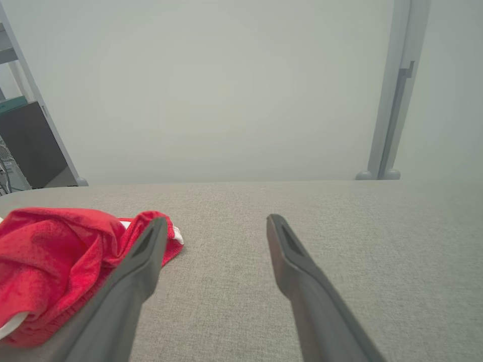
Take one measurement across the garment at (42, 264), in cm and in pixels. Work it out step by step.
Real size ≈ 10.5 cm
Endpoints: (9, 213), (74, 313)
Apparent size = √((74 - 9)² + (313 - 213)²) = 119 px
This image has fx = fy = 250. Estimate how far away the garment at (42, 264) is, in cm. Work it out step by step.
Distance from the camera = focal length · real size / apparent size = 250 · 10.5 / 119 = 22.1 cm
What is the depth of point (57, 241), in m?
0.21
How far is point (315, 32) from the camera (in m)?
0.53
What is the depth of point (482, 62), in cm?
48.2
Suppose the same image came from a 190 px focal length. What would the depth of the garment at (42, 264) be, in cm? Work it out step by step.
Distance from the camera = focal length · real size / apparent size = 190 · 10.5 / 119 = 16.8 cm
